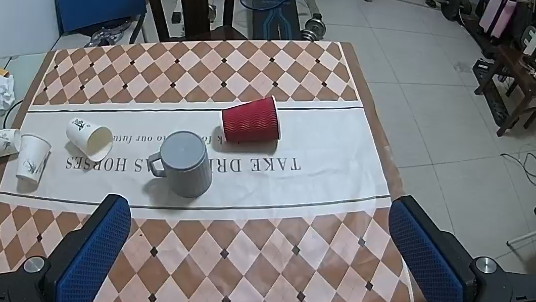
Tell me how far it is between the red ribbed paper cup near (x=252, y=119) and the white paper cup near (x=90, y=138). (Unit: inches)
about 12.4 inches
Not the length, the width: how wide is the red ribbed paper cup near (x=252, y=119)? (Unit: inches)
about 4.1 inches
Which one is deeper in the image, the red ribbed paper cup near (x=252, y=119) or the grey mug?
the red ribbed paper cup
